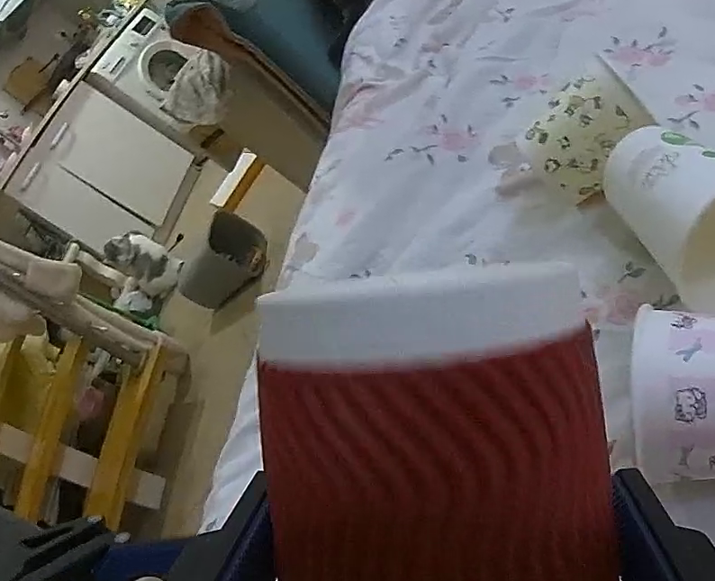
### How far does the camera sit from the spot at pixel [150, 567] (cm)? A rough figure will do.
19 centimetres

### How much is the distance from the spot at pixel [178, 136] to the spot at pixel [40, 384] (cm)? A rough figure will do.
149 centimetres

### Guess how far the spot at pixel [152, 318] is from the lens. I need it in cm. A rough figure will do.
211 centimetres

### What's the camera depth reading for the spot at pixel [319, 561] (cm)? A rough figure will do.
9 centimetres

